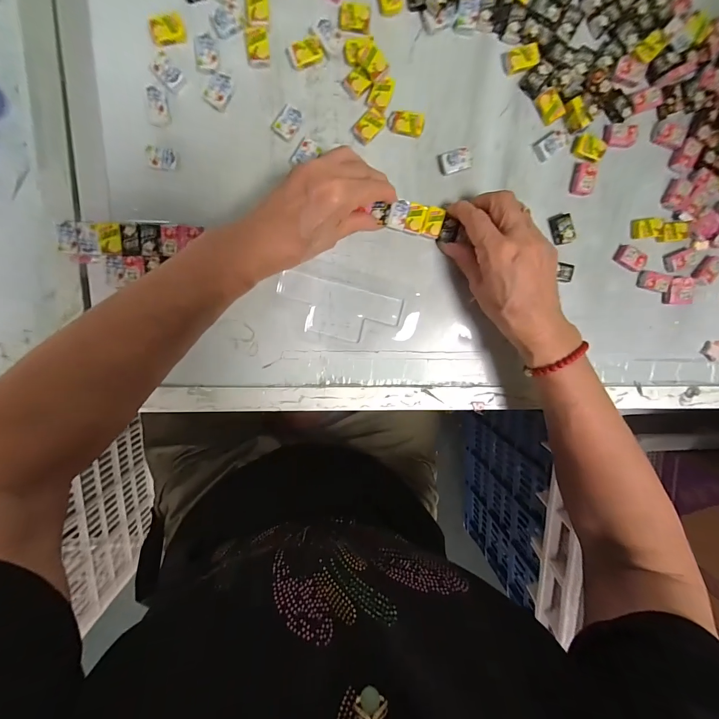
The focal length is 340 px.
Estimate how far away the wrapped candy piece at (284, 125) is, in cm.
29.3
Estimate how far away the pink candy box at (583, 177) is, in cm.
31.3
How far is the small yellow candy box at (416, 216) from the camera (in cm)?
30.7
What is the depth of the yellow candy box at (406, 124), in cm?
29.9
